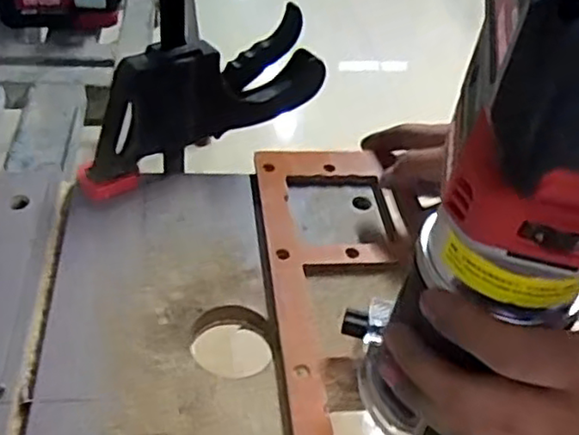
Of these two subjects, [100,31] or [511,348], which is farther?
[100,31]

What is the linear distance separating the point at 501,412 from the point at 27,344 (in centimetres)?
25.7

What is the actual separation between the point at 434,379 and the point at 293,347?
0.357 feet

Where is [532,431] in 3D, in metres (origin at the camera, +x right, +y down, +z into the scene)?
(0.097, 0.085, 0.273)

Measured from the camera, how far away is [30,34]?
0.632 meters

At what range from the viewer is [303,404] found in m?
0.357

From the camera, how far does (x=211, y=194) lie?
0.475 meters

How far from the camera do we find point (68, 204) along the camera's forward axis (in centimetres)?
46.3

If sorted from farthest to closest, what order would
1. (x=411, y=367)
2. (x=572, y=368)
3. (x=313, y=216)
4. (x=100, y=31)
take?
(x=100, y=31) > (x=313, y=216) > (x=411, y=367) > (x=572, y=368)

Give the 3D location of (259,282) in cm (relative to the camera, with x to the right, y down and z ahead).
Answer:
(-2.0, 4.0, 41.9)

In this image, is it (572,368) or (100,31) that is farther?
(100,31)

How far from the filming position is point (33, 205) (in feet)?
1.472

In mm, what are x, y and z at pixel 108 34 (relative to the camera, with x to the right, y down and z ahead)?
(-182, -183, 647)

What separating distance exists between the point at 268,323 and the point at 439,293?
14.8cm

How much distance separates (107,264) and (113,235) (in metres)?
0.025

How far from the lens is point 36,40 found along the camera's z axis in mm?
624

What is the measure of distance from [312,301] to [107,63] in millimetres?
338

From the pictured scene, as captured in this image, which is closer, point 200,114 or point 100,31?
point 200,114

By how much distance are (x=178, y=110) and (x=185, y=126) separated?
1.6 cm

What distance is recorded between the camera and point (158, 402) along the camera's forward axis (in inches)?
14.01

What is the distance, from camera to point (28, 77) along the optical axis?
578 millimetres

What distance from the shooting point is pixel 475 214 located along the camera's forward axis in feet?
0.779

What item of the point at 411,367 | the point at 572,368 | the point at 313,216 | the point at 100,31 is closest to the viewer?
the point at 572,368
